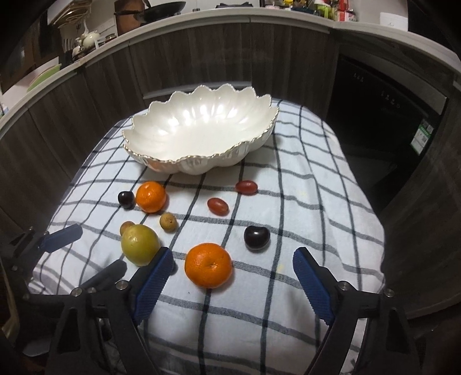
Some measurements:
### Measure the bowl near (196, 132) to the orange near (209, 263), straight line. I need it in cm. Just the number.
27.8

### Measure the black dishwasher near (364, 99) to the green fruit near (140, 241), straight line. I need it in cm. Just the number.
72.9

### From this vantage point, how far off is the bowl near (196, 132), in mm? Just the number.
343

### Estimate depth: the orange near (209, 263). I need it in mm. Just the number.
153

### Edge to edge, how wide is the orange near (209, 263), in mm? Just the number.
45

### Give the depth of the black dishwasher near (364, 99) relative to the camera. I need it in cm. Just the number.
42.3

